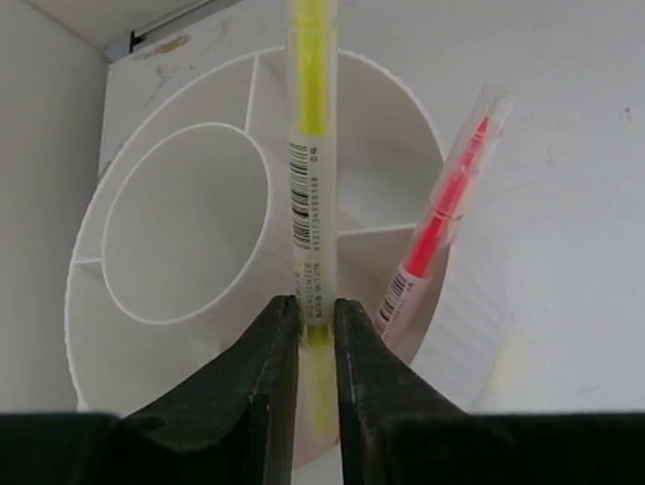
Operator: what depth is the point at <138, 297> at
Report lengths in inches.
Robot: That's 7.1 in.
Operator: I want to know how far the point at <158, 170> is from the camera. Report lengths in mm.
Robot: 191 mm.
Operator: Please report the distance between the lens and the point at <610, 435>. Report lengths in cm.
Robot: It's 3.3 cm away.
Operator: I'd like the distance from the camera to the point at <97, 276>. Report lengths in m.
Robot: 0.220 m, roughly.
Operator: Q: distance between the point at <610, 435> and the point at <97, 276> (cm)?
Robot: It comes to 21.1 cm.
